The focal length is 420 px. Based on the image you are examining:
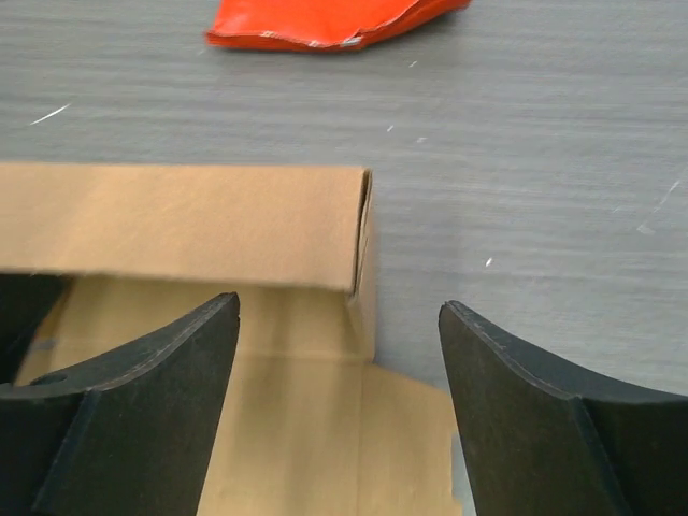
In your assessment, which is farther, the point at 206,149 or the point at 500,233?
the point at 206,149

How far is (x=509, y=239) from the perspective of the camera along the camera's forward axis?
0.802 ft

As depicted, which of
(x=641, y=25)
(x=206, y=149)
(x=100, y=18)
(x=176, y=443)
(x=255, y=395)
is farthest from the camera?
(x=100, y=18)

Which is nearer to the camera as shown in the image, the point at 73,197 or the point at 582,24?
the point at 73,197

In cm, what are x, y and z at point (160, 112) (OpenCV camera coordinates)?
(-12.7, -10.0, 28.6)

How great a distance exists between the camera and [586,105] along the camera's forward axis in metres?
0.28

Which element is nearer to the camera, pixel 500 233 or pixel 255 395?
pixel 255 395

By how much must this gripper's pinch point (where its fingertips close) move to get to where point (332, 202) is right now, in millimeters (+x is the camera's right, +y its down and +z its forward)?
(-2, -38, 3)

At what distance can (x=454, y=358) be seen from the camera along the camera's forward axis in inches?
5.21

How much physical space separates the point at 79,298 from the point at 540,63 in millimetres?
333

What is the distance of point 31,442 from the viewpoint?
0.05m

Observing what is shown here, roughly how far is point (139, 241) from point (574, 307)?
217 millimetres

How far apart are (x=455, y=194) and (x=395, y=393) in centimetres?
12.3

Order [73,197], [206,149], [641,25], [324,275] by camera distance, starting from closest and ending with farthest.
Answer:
[324,275] < [73,197] < [206,149] < [641,25]

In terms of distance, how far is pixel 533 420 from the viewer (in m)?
0.08

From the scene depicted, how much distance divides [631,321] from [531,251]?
63 millimetres

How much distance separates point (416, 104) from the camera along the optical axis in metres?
0.28

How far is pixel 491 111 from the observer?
0.908 ft

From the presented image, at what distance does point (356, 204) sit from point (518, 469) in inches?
3.78

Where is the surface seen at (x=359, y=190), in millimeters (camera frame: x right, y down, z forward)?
(5, -24, 154)

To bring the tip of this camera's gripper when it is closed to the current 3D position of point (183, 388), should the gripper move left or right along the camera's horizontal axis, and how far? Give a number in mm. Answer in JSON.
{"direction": "left", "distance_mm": 37}

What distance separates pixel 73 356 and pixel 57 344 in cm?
1.3

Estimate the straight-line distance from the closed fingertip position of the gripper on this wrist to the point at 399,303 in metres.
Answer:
0.09

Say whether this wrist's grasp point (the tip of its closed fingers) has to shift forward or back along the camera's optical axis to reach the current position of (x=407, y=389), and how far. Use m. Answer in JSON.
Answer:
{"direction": "forward", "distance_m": 0.068}

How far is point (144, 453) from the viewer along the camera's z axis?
0.08 metres

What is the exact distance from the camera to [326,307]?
0.23 m

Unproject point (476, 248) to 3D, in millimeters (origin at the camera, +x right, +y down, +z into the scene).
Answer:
(76, -5, 243)
